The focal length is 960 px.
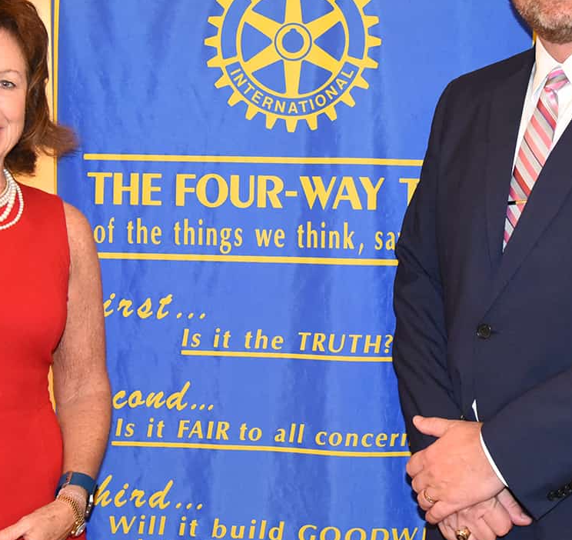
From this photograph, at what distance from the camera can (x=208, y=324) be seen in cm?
217

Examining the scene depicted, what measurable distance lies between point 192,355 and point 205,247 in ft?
0.81

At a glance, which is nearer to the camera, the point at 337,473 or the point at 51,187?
the point at 337,473

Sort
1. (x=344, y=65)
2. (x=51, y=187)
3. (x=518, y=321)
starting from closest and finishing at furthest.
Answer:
1. (x=518, y=321)
2. (x=344, y=65)
3. (x=51, y=187)

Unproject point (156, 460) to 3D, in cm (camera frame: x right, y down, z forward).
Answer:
(-29, 43, 218)

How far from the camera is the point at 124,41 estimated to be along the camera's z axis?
7.14 feet

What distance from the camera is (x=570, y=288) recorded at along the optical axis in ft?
5.26

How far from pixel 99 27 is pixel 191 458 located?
1.01 m

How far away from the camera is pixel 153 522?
217 centimetres

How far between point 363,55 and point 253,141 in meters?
0.31

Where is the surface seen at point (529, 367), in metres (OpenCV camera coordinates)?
(0.41, 0.16, 1.64)

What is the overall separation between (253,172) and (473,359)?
0.72m

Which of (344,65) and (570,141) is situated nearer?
(570,141)

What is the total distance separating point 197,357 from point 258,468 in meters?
0.28

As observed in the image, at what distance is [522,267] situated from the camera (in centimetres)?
163

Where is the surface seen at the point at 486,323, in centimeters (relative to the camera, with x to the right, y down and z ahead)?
(35, 9, 168)

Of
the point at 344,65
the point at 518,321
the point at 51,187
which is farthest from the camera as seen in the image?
the point at 51,187

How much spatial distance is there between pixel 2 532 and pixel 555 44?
132cm

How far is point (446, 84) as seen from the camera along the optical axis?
7.02ft

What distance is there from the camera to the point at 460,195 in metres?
1.81

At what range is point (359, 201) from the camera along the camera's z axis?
2.15 m

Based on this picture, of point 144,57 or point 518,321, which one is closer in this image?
point 518,321

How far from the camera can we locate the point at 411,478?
1907 mm
